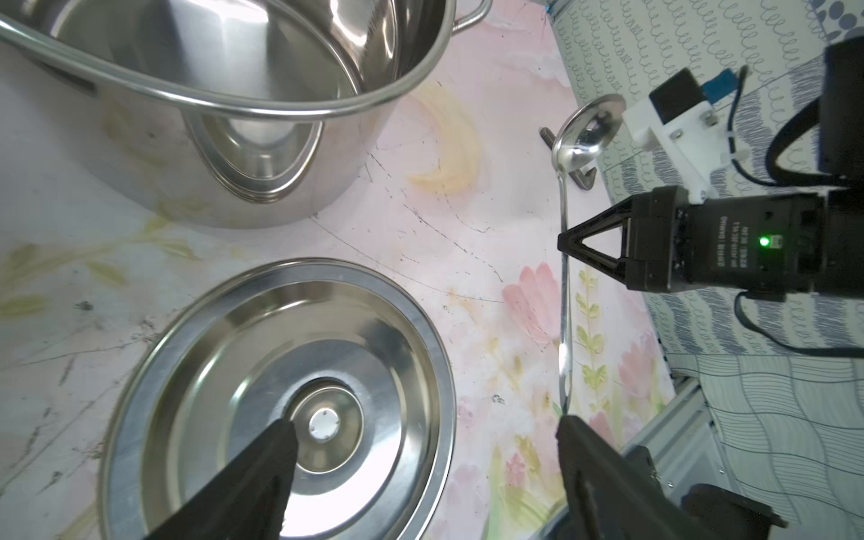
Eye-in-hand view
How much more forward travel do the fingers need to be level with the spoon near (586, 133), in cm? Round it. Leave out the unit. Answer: 24
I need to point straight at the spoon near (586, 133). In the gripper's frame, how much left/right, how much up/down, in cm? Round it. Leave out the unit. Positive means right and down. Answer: (+15, -6)
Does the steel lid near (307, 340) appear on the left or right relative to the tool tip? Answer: left
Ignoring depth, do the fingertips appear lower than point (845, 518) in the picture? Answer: no
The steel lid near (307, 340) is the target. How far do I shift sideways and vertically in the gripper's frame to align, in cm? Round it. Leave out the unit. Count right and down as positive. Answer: (-10, +8)
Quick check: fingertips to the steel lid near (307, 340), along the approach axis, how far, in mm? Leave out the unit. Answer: 138
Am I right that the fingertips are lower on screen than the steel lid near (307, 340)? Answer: yes
